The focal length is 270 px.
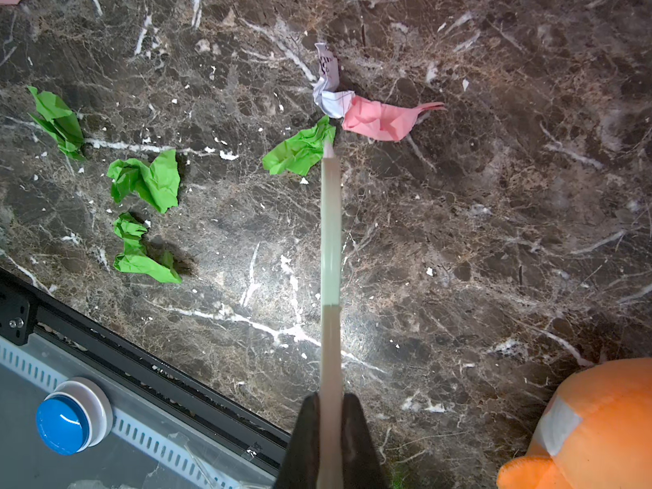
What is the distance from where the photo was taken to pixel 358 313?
28.2cm

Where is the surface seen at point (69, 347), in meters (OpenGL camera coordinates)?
(-0.341, -0.128, -0.361)

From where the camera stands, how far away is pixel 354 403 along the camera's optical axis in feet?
0.265

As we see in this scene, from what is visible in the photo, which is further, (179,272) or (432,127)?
(179,272)

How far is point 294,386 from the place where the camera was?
306 millimetres

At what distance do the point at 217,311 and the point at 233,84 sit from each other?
22.9cm

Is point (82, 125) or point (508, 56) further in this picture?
point (82, 125)

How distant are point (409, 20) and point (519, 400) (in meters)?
0.345

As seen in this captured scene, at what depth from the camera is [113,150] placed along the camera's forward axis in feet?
1.041

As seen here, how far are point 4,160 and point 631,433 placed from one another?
658mm

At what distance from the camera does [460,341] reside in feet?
0.872

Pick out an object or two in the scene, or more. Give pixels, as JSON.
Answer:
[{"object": "brush", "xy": [331, 236]}]

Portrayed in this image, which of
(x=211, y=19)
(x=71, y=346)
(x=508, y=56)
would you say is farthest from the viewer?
(x=71, y=346)

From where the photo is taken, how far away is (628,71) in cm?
22.0

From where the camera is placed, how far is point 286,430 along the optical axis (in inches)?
12.35

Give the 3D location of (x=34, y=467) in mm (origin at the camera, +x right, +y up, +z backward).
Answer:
(-431, -307, -395)

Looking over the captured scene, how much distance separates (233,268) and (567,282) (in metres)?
0.324

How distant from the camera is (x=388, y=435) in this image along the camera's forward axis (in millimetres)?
290
